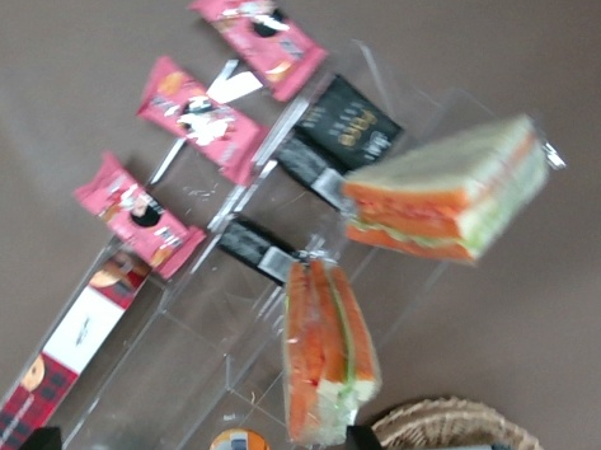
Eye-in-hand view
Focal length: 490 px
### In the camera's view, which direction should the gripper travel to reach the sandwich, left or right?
right

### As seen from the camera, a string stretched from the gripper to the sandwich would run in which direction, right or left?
right

